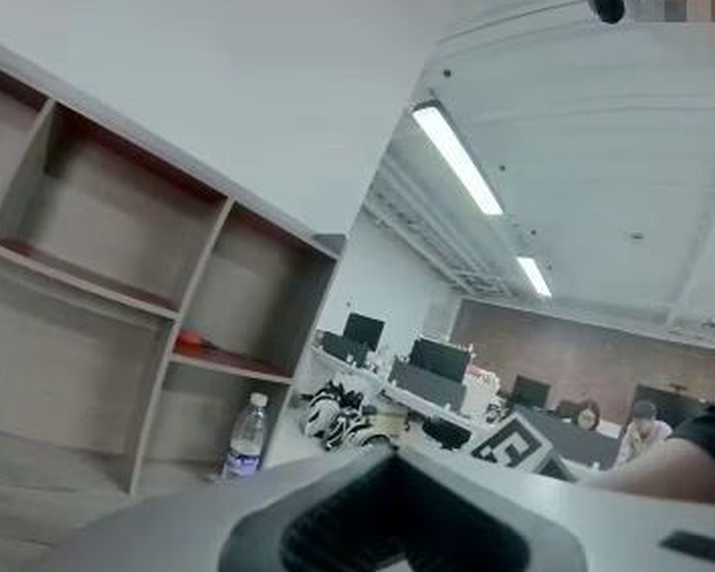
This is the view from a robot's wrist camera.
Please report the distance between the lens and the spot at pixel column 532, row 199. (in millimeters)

It's roughly 2604 mm from the lens.

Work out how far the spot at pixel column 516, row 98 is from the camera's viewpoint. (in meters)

That's 1.703 m.

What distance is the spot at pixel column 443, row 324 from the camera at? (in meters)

Around 5.224 m.

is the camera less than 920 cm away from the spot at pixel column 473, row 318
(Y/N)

Y

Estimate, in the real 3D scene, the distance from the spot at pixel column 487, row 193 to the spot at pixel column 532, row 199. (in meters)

Best guess: 0.846 m.

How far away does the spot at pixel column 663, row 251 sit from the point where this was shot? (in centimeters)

Around 218.8 cm.

